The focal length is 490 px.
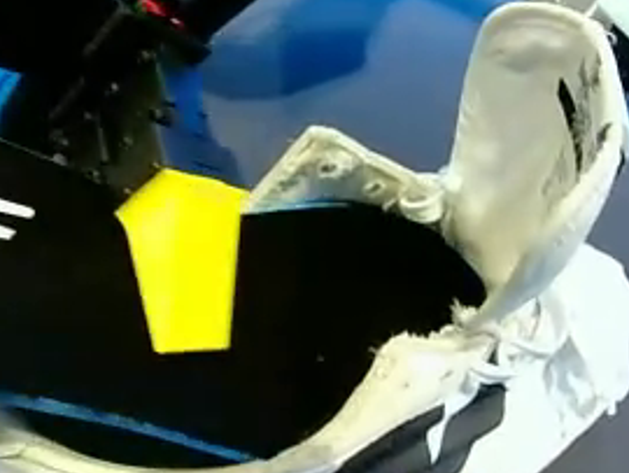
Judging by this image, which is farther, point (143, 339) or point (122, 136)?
point (122, 136)

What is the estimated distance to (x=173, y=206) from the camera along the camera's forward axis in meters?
0.102

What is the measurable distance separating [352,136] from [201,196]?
245 millimetres

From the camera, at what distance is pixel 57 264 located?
8.6 cm

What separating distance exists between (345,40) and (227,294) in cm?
39.2

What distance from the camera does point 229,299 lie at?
0.107 m

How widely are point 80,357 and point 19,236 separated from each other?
0.087ft

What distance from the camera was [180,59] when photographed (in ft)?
0.417

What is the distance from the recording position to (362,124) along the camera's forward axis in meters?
0.349

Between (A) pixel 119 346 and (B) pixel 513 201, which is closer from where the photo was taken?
(A) pixel 119 346

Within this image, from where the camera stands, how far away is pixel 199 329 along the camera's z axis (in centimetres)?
10.1

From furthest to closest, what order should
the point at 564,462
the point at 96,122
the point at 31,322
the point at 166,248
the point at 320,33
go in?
the point at 320,33 → the point at 564,462 → the point at 96,122 → the point at 166,248 → the point at 31,322

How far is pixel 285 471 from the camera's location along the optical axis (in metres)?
0.100

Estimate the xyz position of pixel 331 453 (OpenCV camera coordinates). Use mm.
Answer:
(5, 47, 100)

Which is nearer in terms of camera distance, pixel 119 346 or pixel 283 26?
pixel 119 346

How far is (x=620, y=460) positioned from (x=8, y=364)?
272 millimetres

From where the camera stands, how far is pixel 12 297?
7.5cm

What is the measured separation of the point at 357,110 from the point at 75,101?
25.6 cm

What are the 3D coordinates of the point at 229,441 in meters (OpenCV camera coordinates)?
(-0.017, 0.044, 0.098)

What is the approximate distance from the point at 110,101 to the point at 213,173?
0.130 ft

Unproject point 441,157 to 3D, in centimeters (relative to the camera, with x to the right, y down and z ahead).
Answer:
(9.0, -5.6, 33.7)

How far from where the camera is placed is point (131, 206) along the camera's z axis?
104 mm

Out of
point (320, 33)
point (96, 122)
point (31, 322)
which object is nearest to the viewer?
point (31, 322)
